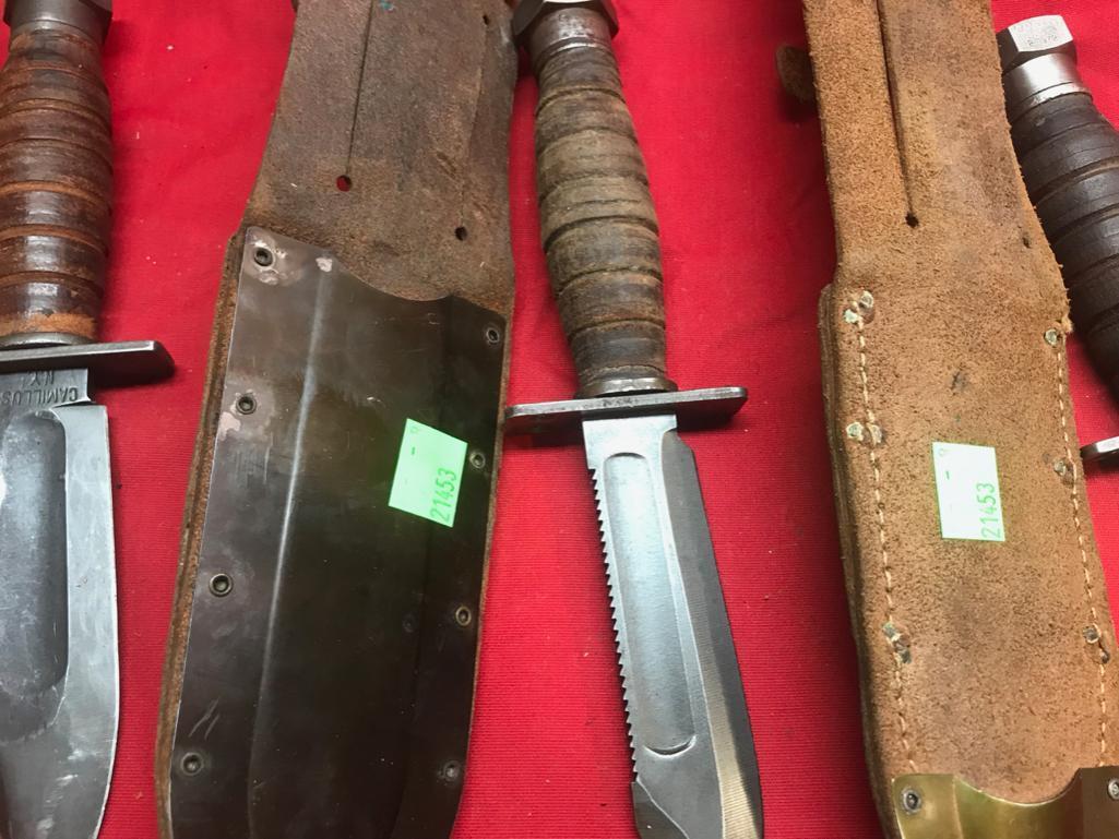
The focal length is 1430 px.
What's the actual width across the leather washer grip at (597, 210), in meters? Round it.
Probably around 0.03 meters.

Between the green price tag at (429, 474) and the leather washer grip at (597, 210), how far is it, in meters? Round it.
Close to 0.09 meters.

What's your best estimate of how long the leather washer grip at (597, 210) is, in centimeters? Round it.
Probably 11 centimeters.

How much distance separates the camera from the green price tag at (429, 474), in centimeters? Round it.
About 37 centimeters from the camera.

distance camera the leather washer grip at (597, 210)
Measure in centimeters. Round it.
I'd estimate 39 centimeters.

